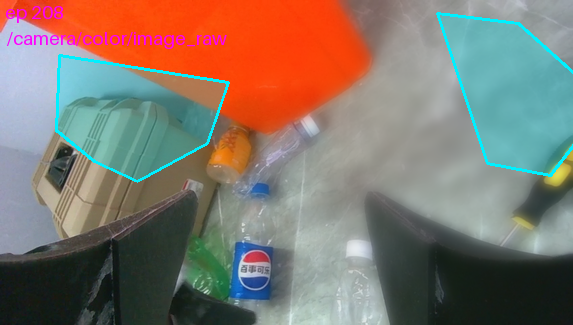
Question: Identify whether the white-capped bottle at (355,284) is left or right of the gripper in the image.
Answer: right

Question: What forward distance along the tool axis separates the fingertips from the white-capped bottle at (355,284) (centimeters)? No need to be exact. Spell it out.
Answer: three centimetres

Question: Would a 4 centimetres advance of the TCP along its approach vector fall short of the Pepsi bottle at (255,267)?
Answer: yes

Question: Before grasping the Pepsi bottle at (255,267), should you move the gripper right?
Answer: no

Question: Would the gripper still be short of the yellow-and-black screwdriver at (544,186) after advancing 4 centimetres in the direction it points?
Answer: yes

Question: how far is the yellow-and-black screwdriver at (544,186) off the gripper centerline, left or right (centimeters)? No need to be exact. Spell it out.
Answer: right by twenty-three centimetres

